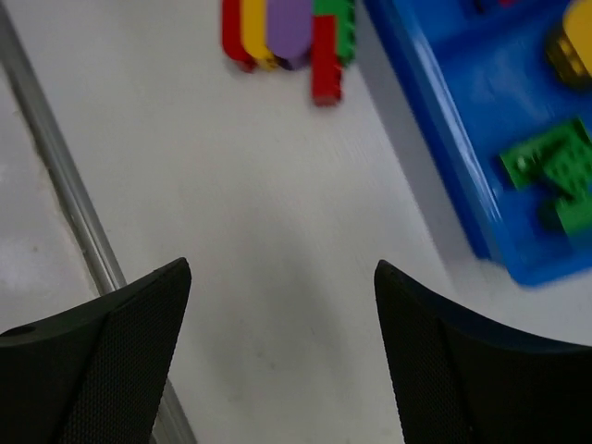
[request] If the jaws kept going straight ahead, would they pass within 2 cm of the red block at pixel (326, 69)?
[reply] no
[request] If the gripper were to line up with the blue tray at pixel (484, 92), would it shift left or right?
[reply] right
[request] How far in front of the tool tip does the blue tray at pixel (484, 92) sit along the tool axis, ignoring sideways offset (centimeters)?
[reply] about 19.0 cm
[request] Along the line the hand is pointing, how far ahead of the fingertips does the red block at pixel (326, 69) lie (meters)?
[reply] about 0.196 m
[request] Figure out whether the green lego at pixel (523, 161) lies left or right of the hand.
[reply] right
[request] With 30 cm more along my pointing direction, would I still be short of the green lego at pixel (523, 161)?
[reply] no
